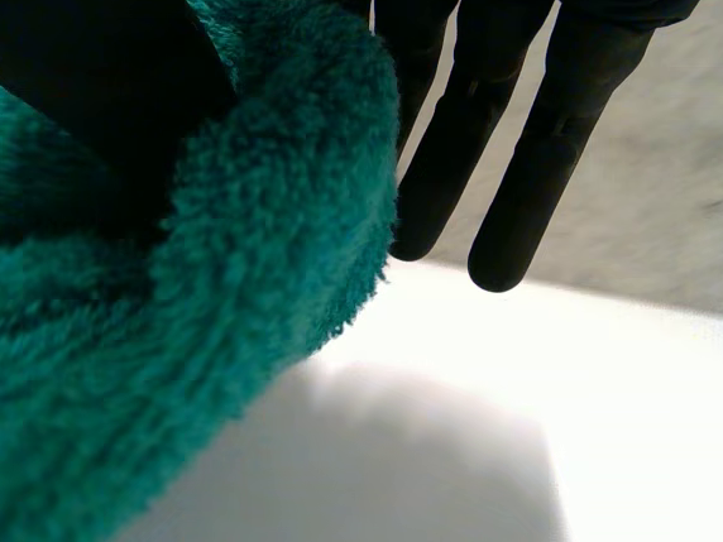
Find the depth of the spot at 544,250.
0.536 meters
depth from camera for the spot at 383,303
0.476 meters
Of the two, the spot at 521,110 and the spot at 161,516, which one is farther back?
The spot at 521,110
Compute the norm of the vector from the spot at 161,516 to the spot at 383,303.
0.265 meters
